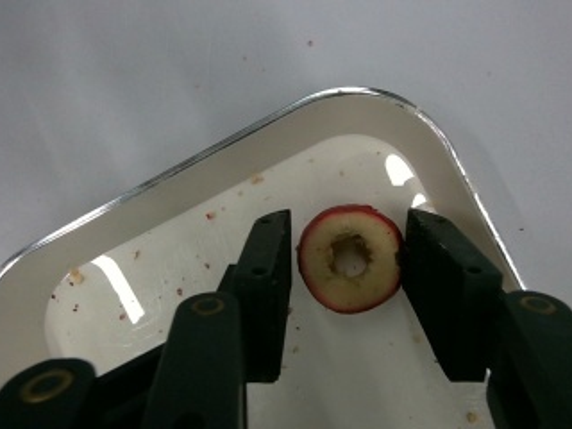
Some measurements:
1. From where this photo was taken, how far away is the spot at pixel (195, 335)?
6.1 cm
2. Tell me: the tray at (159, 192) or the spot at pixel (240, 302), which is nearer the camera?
the spot at pixel (240, 302)
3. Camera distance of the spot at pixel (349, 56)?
12.2 cm
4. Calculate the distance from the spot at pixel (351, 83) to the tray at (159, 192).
6.7 cm
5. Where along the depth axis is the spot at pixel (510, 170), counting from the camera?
11.2 cm
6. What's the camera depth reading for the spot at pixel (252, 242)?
8.6 cm
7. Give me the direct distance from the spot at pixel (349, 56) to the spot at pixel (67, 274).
11.7 cm
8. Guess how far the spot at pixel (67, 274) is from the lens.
13.4 cm
